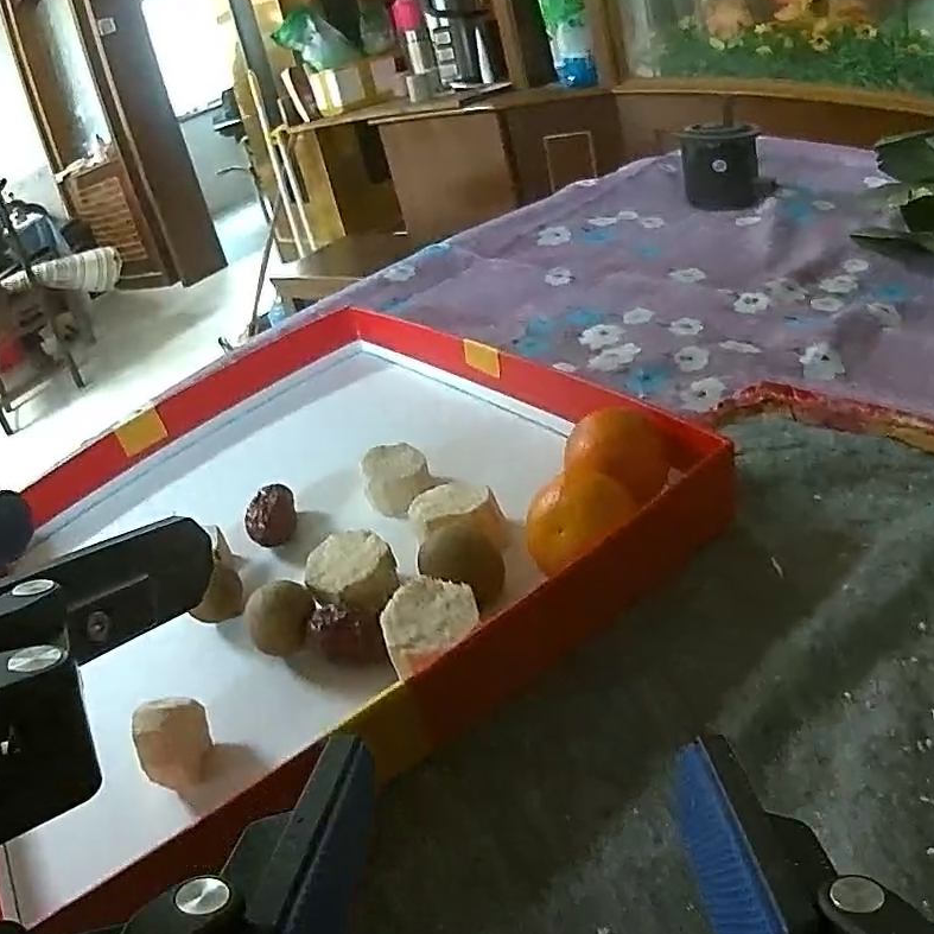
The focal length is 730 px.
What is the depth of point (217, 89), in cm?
346.7
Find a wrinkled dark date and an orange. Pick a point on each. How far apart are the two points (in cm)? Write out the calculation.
Wrinkled dark date: pixel (274, 510), depth ~ 25.5 cm
Orange: pixel (584, 504), depth ~ 20.4 cm
Difference across the image ~ 10.7 cm
Depth difference = 25.5 - 20.4 = 5.1 cm
Total distance = sqrt(difference across the image**2 + depth difference**2) = sqrt(10.7**2 + 5.1**2) = 11.9 cm
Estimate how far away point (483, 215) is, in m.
1.551
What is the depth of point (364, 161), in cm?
199.5
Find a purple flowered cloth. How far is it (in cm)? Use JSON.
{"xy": [789, 296], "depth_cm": 36.1}
